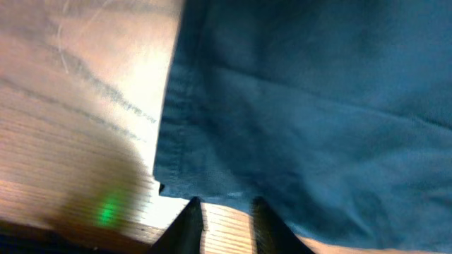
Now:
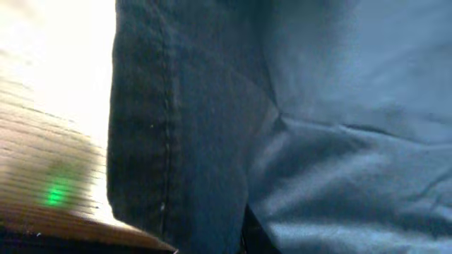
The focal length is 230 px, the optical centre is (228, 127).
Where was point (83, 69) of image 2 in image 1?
[130, 115]
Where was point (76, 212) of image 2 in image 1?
[126, 232]
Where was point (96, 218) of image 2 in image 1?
[141, 238]
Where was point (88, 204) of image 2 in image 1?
[135, 227]
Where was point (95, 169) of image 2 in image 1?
[141, 198]
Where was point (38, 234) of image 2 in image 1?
[96, 248]
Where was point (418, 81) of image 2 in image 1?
out of view
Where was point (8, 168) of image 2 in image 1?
[72, 196]
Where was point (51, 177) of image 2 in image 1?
[105, 204]
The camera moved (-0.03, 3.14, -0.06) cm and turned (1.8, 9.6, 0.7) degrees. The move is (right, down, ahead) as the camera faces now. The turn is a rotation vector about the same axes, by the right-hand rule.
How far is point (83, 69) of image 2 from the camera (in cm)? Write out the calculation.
Match in image 1: (130, 115)
Lens distortion: small
Without the rotation = (130, 115) rotated by (-1.8, -9.6, -0.7) degrees = (81, 123)
Shift in y = 123 - 69 = 54 px
Pixels from centre = 123 - 127 = -4 px
Depth = (focal length * move down - pixels from centre * move ahead) / shift = (230 * 3.14 - (-4) * (-0.06)) / 54 = (722.2 - 0.24) / 54 = 721.96 / 54 = 13.4 cm
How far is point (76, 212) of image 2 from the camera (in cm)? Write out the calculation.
Match in image 1: (126, 232)
Lens distortion: small
Without the rotation = (126, 232) rotated by (-1.8, -9.6, -0.7) degrees = (75, 253)
Shift in y = 253 - 212 = 41 px
Pixels from centre = 253 - 127 = 126 px
Depth = (focal length * move down - pixels from centre * move ahead) / shift = (230 * 3.14 - 126 * (-0.06)) / 41 = (722.2 - (-7.56)) / 41 = 729.76 / 41 = 17.8 cm
